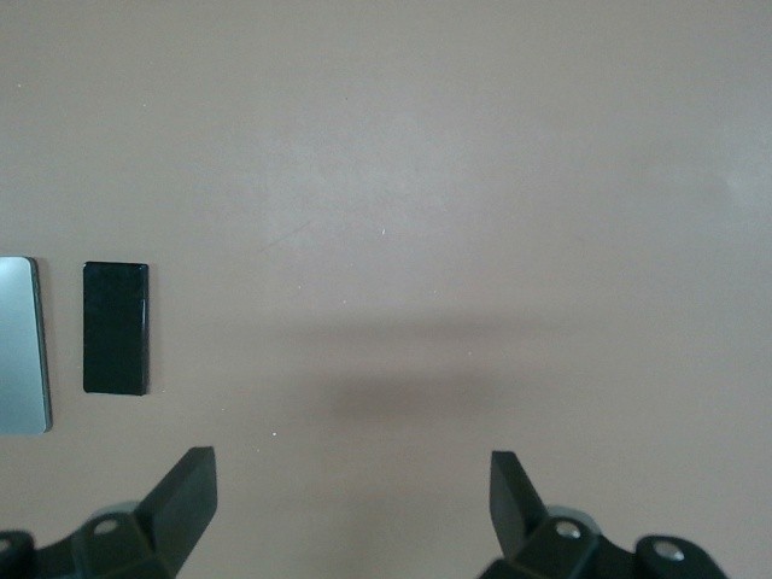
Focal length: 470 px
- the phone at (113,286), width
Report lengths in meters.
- 0.075 m
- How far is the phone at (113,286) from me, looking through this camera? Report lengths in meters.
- 0.539 m
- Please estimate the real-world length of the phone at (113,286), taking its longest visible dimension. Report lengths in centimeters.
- 15.4 cm
